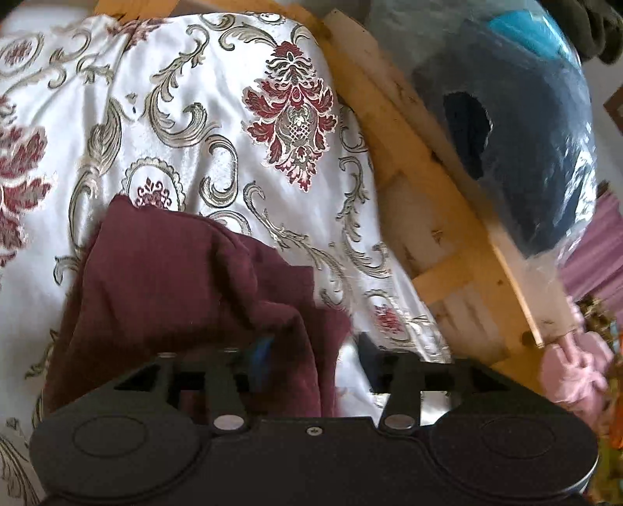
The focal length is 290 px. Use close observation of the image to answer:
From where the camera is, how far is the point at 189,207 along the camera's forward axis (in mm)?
241

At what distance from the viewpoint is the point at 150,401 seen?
0.199ft

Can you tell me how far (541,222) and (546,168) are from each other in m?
0.06

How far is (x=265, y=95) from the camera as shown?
0.28 meters

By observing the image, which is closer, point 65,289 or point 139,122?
point 65,289

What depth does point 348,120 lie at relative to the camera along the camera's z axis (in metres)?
0.41

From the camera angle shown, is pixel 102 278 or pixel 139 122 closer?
pixel 102 278

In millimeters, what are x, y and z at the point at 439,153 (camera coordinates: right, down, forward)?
(180, -165, 369)

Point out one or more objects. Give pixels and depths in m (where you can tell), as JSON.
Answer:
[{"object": "big clear plastic bag", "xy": [518, 129]}, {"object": "glossy white bedspread", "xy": [218, 117], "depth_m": 0.254}]

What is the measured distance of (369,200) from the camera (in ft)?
1.26

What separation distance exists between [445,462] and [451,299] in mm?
420

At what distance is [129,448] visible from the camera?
4.2 cm

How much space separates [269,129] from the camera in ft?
0.98

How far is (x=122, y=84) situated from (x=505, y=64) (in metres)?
0.42

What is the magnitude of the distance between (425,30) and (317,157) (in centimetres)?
24.2

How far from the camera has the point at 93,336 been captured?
0.412ft

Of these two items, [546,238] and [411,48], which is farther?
[411,48]

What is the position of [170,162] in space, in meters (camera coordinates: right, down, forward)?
(-0.134, -0.098, 0.234)
